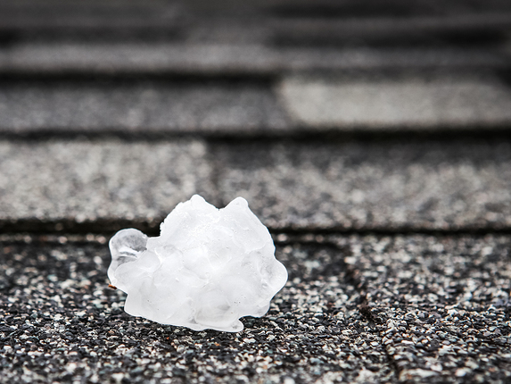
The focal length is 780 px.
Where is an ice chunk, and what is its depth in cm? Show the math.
Pixel: (199, 267)
Opposite edges: (108, 272), (283, 265)
Span in the image = √((283 − 108)² + (272 − 265)²) = 175 px
Actual span ≈ 5.2 cm
Depth = focal length × actual span ÷ span in the image = 780 × 5.2 ÷ 175 = 23.2 cm
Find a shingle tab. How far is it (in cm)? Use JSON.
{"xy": [122, 356], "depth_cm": 22.3}
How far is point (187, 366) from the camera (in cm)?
21.9
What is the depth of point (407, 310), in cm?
24.4
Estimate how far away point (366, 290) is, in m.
0.26
